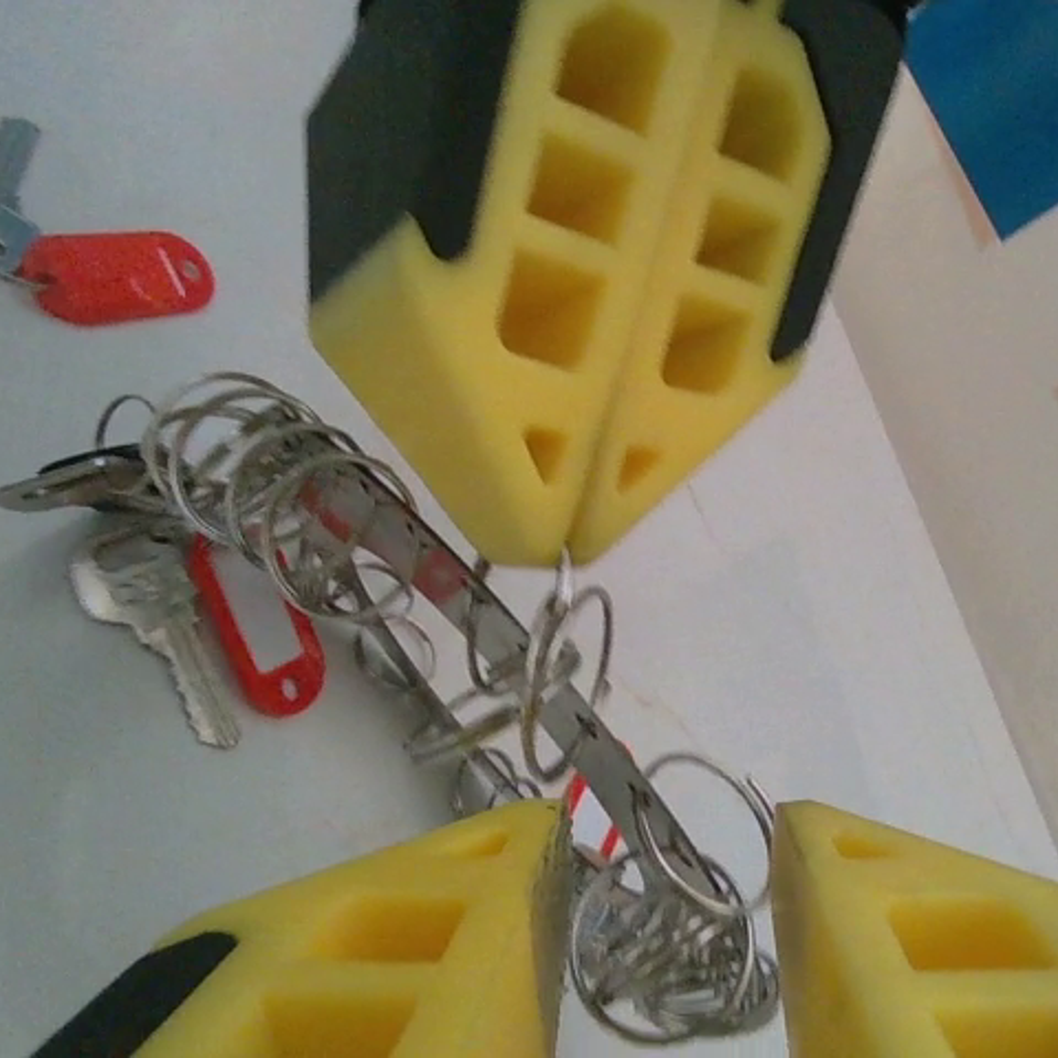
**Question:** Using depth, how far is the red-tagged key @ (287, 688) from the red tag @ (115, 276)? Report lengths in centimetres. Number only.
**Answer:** 11.1

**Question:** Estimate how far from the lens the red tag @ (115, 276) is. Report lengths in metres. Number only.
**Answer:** 0.213

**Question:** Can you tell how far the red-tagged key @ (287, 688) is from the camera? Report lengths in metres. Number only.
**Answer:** 0.201

